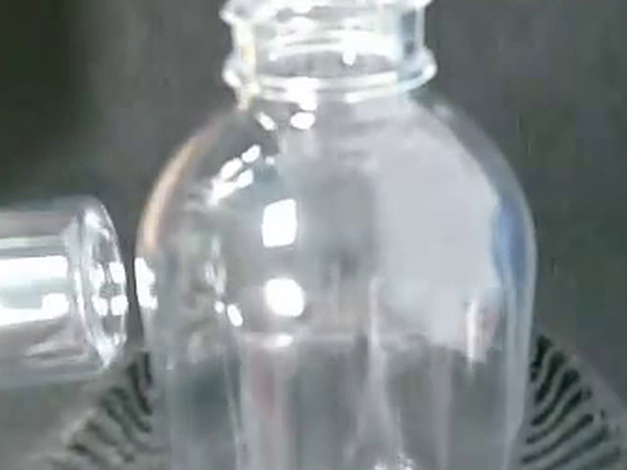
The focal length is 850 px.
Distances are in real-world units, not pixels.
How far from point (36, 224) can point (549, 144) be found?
127mm

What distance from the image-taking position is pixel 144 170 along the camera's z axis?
221 millimetres

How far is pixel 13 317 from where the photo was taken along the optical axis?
18.5 centimetres

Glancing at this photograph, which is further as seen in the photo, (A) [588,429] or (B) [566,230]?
(B) [566,230]

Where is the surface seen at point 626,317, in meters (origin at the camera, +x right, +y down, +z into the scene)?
(0.081, 0.022, 0.214)

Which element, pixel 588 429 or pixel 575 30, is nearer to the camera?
pixel 588 429

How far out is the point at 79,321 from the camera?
187mm

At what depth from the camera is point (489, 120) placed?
8.63 inches

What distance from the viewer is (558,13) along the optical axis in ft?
0.725

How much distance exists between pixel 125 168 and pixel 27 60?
38mm

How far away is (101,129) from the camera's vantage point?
0.222m

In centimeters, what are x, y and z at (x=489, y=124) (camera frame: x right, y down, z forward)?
(4.6, -2.9, 21.9)

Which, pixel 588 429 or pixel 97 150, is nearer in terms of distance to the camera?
pixel 588 429

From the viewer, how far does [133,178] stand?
0.221 meters

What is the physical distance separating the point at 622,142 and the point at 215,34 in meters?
0.111

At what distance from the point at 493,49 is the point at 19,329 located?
134 mm

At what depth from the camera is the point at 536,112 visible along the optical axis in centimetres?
21.9
